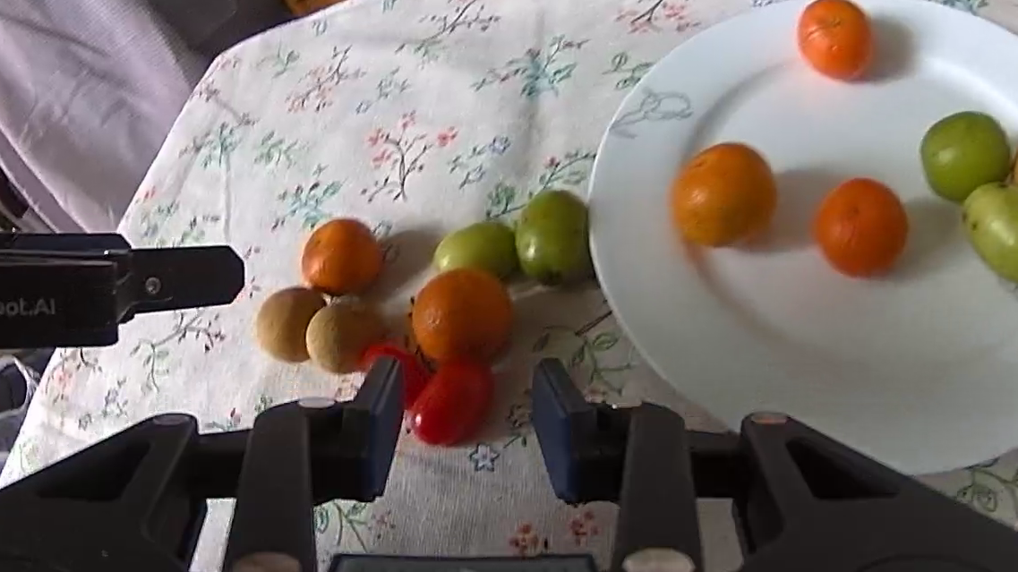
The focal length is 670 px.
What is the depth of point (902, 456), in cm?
13.5
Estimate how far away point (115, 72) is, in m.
0.56
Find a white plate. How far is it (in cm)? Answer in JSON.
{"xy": [935, 364], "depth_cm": 15.0}
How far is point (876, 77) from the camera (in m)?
0.22
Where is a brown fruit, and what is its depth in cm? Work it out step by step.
Location: (283, 320)
Endpoints: (275, 357), (298, 287)
Size in the image = sqrt((298 - 275)**2 + (357 - 287)**2) = 74 px
Real size ~ 2.8 cm
Depth = focal length * real size / size in the image = 670 * 2.8 / 74 = 25.4 cm
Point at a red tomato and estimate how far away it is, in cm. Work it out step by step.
Location: (457, 396)
Endpoints: (430, 443), (476, 364)
Size in the image = sqrt((476 - 430)**2 + (443 - 364)**2) = 91 px
Real size ~ 2.9 cm
Depth = focal length * real size / size in the image = 670 * 2.9 / 91 = 21.4 cm
